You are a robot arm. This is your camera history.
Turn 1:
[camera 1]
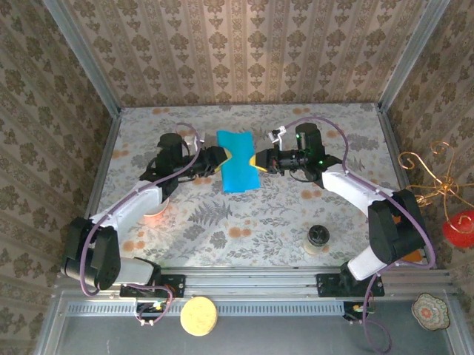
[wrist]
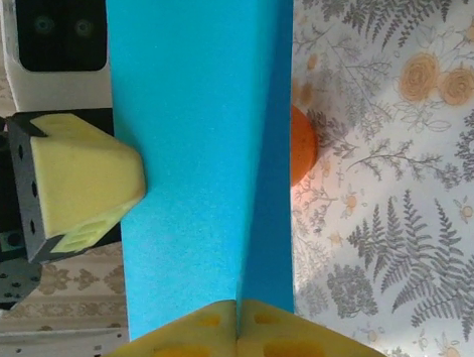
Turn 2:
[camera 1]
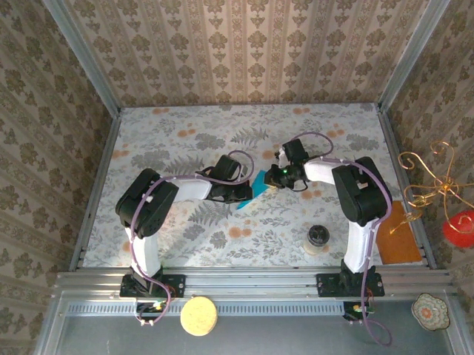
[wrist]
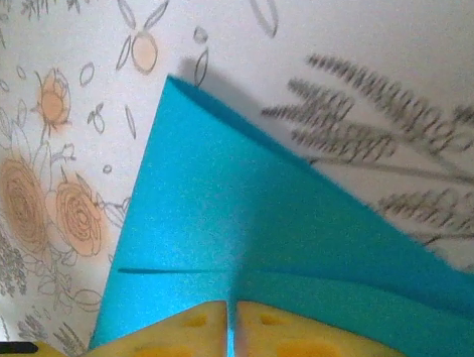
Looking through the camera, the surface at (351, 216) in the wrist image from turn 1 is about 0.39m away.
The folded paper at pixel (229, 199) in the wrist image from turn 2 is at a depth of 0.09m.
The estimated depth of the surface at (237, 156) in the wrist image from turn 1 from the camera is 0.09m.
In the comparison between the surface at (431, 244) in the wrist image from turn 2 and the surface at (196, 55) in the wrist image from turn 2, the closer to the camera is the surface at (431, 244) in the wrist image from turn 2.
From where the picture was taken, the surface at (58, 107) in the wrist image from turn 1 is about 0.18m away.
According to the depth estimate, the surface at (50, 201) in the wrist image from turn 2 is 0.14m from the camera.
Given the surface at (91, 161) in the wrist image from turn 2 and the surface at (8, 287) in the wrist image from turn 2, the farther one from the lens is the surface at (8, 287) in the wrist image from turn 2.
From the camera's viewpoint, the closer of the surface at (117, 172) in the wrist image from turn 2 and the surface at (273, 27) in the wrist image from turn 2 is the surface at (273, 27) in the wrist image from turn 2.
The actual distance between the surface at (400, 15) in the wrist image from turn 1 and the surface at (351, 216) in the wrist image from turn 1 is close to 0.19m.
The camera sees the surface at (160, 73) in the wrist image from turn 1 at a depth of 0.11m.
